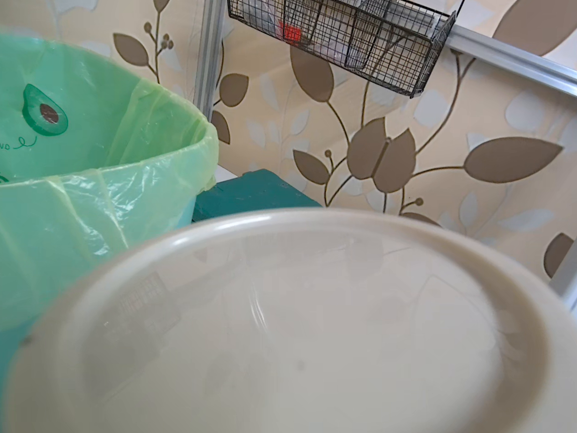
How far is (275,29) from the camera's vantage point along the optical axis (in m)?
0.544

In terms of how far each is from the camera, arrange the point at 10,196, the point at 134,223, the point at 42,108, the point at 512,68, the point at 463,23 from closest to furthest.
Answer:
the point at 10,196, the point at 134,223, the point at 42,108, the point at 512,68, the point at 463,23

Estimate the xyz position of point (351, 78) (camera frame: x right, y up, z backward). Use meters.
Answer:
(0.137, 0.273, -0.648)

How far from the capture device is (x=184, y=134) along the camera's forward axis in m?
0.255

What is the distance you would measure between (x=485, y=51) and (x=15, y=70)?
628 millimetres

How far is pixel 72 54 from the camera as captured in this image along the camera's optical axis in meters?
0.298

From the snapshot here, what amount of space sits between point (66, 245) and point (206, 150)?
0.335ft

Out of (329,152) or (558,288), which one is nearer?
(558,288)

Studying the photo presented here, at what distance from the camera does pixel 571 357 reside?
0.061 metres

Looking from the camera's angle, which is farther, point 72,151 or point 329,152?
point 329,152

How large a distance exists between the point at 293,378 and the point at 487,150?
0.650 meters

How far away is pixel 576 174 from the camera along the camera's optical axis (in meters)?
0.509

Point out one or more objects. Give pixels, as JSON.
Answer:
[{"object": "lid", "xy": [298, 357]}]

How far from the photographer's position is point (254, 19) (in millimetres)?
556

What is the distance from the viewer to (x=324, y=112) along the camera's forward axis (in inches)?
27.46

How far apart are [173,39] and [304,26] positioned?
309 millimetres

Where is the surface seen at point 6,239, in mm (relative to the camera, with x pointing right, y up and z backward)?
(-115, -9, -133)

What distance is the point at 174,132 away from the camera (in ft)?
0.867
